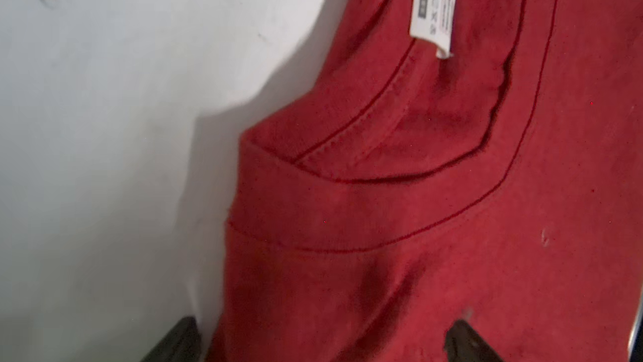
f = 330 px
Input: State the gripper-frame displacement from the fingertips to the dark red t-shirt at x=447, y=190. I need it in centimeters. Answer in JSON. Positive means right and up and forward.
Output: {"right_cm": 4.3, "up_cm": 2.1, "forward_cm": 3.6}
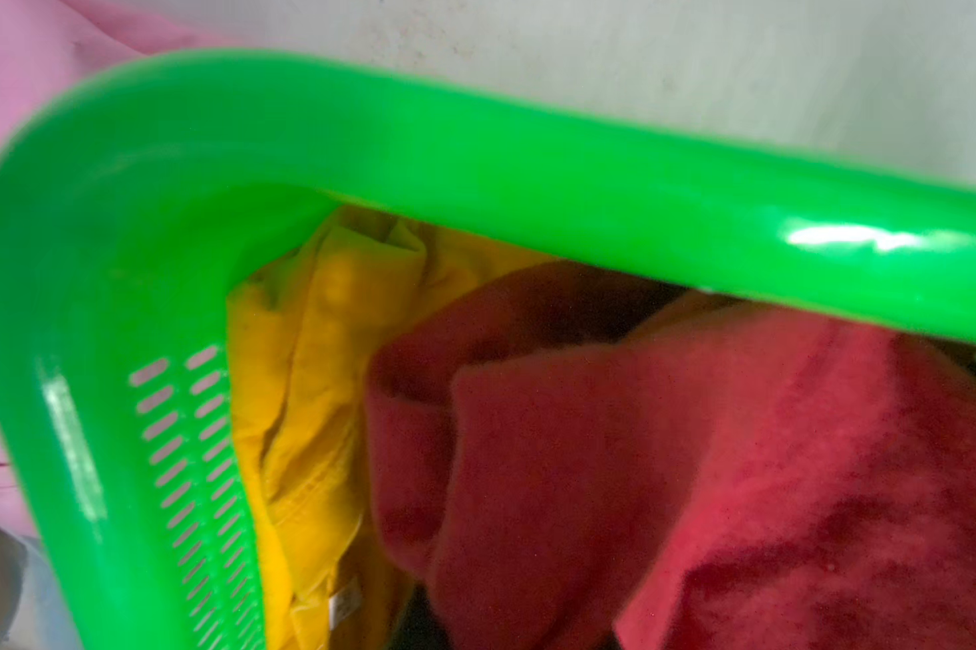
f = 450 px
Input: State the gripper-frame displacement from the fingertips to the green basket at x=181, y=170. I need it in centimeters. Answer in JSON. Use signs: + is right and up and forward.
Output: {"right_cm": -4.8, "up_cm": 7.2, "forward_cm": 0.4}
